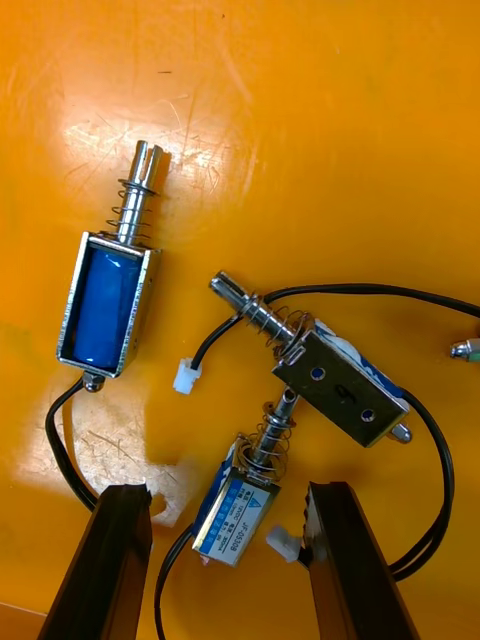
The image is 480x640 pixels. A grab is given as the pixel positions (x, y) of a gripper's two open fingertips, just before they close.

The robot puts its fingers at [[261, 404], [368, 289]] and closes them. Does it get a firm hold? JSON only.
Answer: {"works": true}

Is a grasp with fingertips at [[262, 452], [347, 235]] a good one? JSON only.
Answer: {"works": false, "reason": "blocked"}

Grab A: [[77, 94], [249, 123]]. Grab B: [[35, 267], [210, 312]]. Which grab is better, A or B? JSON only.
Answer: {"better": "B", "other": "misses"}

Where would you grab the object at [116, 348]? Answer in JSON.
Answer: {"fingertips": [[50, 248], [202, 294]]}

